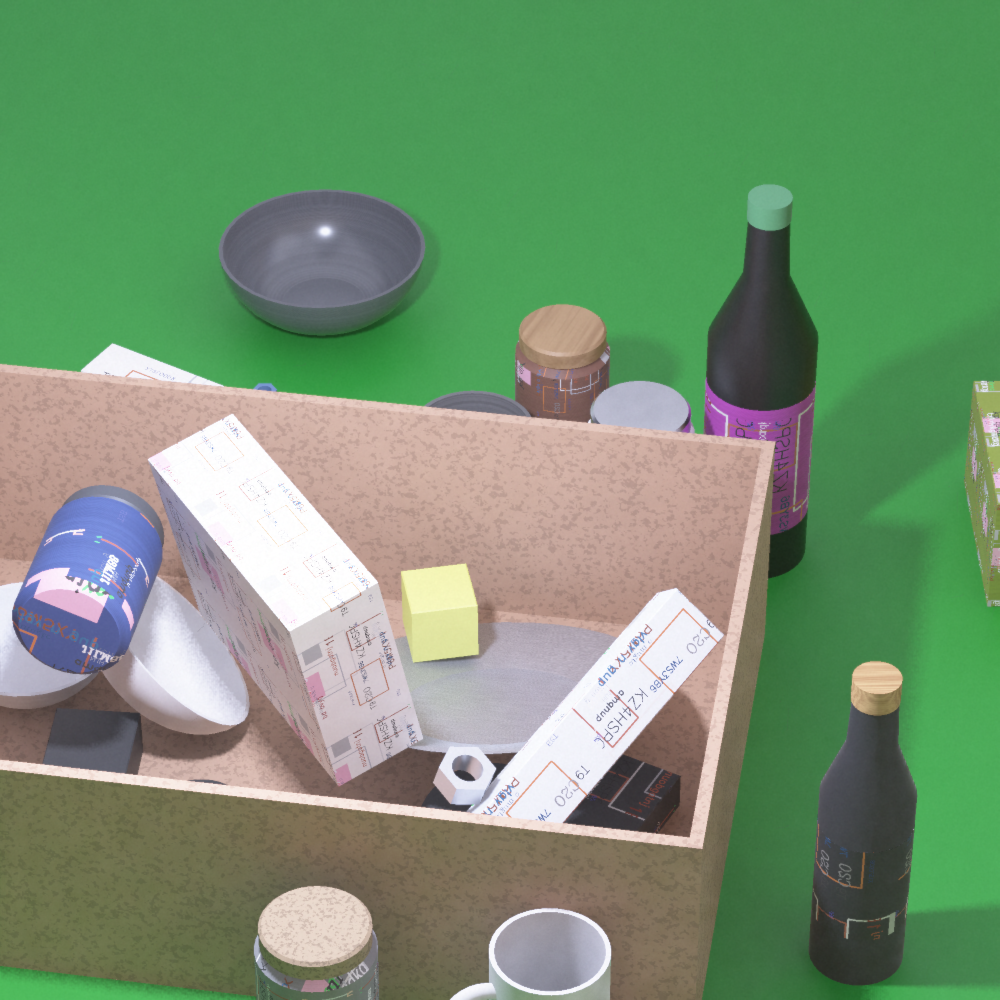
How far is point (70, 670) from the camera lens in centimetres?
256.7

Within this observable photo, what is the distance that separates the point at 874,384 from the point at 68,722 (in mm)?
711

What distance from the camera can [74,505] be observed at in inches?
102.40

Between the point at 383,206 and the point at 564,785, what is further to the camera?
the point at 383,206

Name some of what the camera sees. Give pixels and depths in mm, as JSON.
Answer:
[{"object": "bowl", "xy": [322, 260], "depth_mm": 3128}, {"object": "nut", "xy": [470, 765], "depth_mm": 2516}]

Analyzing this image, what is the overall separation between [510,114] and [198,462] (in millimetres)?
818

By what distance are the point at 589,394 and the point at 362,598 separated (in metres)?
0.436

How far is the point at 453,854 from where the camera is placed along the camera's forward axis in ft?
7.914

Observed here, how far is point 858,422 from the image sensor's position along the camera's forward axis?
2.981 metres

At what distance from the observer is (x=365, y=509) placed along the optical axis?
2.768 meters

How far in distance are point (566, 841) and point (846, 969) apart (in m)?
0.237

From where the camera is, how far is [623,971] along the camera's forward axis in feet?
8.039

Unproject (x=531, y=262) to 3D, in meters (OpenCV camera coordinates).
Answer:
(0.025, -0.186, 3.142)

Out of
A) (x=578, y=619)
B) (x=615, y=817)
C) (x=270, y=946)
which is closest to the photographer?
(x=270, y=946)

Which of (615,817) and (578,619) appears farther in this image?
(578,619)

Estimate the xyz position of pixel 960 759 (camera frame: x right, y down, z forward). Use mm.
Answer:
(309, 174, 2690)

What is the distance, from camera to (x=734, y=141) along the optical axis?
3.276 meters

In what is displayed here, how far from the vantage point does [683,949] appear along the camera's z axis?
2.430m
